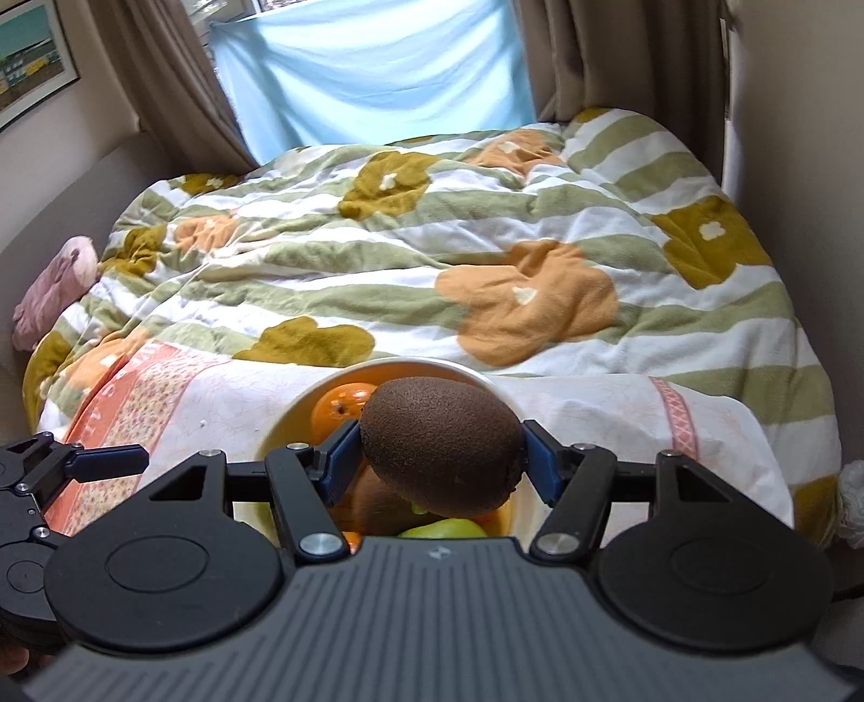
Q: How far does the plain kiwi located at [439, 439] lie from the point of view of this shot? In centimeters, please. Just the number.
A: 11.4
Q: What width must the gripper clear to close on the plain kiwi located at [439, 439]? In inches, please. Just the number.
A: 2.1
